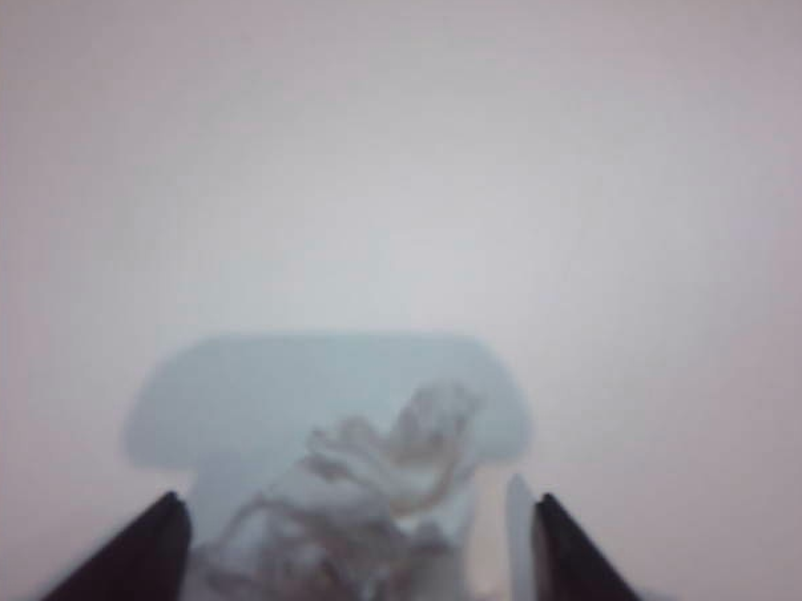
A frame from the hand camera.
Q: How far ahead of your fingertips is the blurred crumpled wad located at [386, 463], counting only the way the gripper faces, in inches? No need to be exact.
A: 1
